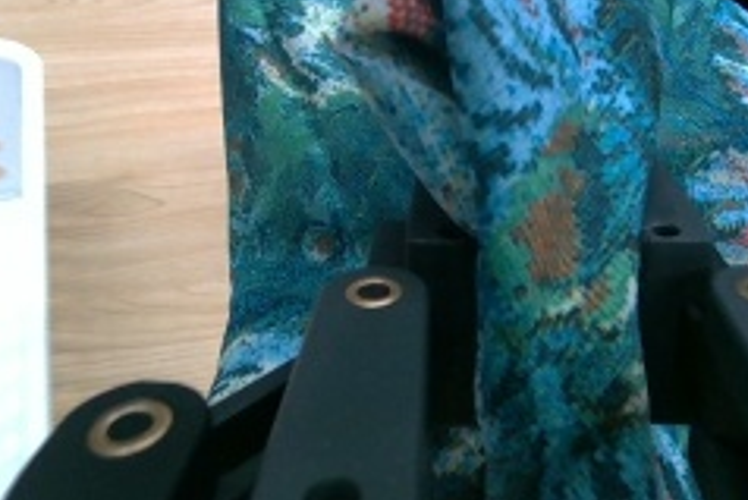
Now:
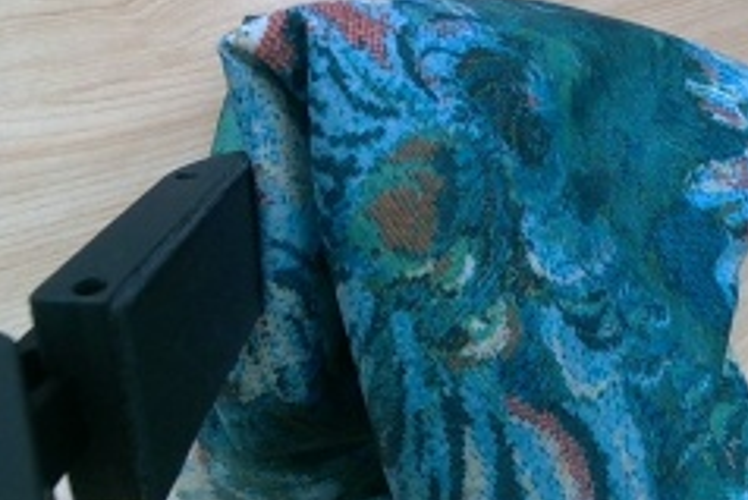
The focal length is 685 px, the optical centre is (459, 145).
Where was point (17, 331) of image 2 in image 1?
hidden
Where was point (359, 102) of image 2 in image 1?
moved
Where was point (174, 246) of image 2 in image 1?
on the gripper
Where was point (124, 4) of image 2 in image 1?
hidden
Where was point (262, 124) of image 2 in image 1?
moved
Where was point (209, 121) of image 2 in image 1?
hidden
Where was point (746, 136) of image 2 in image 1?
moved
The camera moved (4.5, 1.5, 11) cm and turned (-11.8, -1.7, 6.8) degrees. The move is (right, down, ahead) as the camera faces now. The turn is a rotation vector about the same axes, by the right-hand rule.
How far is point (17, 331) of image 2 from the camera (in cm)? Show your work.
In image 1: hidden, so can't triangulate
Depth by eye ≈ 15.9 cm
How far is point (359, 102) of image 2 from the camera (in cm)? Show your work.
In image 1: it moved, so can't triangulate
Depth by eye ≈ 9.2 cm
